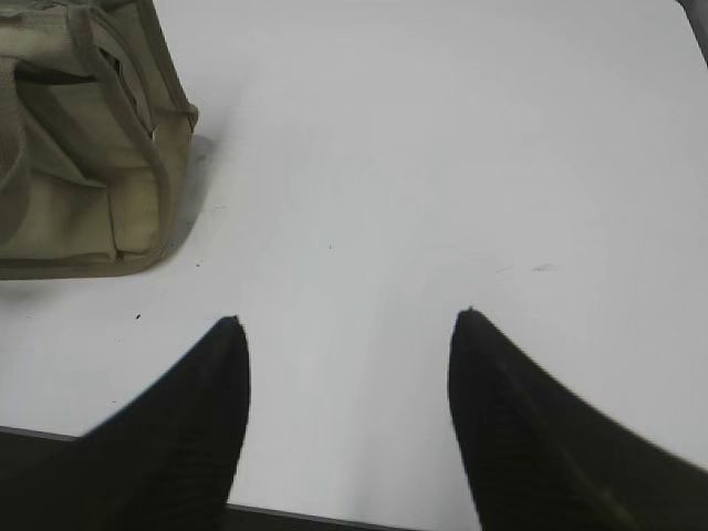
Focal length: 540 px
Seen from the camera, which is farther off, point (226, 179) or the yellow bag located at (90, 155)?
point (226, 179)
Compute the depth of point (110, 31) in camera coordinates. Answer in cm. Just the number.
31.6
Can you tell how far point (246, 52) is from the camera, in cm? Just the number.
53.9
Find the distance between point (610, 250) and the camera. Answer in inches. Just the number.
16.1
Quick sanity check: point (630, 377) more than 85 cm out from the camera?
no
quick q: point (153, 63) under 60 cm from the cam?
yes
